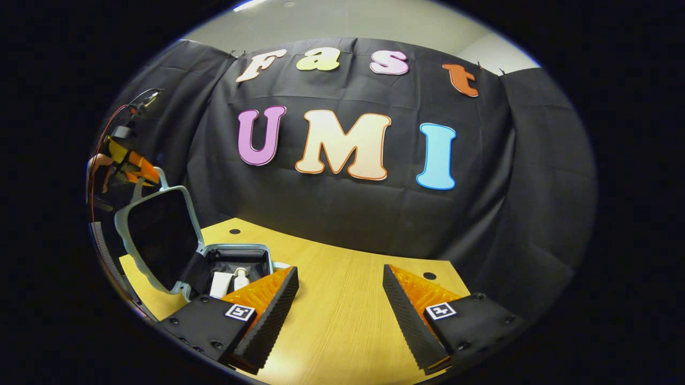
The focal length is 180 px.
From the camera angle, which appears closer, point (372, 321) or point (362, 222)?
point (372, 321)

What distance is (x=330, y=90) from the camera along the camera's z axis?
65.0cm

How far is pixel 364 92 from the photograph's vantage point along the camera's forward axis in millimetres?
633

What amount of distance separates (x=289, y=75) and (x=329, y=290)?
1.091 m

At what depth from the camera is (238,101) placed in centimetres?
67.4

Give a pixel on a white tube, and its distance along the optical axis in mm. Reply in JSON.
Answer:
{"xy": [220, 284], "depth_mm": 314}

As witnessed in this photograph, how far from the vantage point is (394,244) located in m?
0.670

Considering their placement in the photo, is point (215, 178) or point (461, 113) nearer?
point (461, 113)

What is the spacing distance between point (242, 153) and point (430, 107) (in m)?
0.908

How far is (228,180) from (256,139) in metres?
0.297

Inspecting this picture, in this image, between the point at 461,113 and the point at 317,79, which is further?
the point at 317,79

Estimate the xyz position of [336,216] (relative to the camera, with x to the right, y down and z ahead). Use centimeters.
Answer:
(-2.2, 8.6, 69.3)

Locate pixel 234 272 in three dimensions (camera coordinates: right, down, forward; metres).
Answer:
(-0.334, 0.262, 0.400)

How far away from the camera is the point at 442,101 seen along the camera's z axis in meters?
0.562

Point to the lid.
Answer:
(155, 236)

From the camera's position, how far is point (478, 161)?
1.817 ft

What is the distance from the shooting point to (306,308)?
35.2 cm

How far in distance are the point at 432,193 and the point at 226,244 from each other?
0.788 meters

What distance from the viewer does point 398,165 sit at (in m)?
0.625

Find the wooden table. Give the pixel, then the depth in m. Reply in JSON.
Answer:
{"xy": [342, 326], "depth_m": 0.302}

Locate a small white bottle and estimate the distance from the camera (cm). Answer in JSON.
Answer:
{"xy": [242, 277], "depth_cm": 36.6}
